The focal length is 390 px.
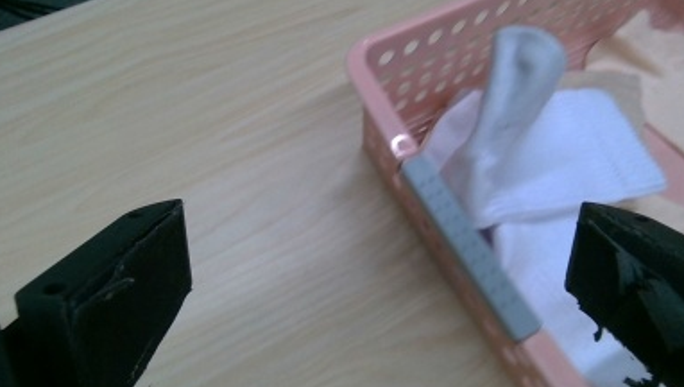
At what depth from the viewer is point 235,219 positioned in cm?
24.0

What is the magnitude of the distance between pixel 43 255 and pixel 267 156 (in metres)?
0.146

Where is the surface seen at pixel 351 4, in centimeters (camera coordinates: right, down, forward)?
(0.8, -15.3, 31.3)

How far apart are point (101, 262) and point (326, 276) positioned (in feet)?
0.553

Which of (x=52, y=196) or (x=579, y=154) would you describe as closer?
(x=579, y=154)

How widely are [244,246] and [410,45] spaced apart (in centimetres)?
14.7

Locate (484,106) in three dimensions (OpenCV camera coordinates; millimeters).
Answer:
(62, -38, 168)

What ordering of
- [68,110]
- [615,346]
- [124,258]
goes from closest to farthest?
[124,258] < [615,346] < [68,110]

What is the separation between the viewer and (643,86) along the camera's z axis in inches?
10.66

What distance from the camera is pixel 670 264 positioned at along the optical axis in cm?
6.5

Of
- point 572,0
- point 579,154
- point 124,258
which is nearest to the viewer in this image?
point 124,258

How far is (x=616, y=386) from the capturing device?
0.180 meters

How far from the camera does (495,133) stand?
167 millimetres

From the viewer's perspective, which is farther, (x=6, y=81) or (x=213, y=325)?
(x=6, y=81)

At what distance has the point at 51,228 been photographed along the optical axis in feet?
0.782

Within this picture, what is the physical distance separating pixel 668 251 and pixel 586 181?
0.156 meters

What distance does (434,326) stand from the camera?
0.705ft

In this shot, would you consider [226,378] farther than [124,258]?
Yes

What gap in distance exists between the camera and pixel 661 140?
10.15 inches

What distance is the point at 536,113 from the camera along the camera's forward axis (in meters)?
0.166

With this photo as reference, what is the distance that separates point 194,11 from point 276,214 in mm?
190

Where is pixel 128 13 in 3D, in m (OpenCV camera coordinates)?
(-0.172, -0.145, 0.310)

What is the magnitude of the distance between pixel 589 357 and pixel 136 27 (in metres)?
0.370
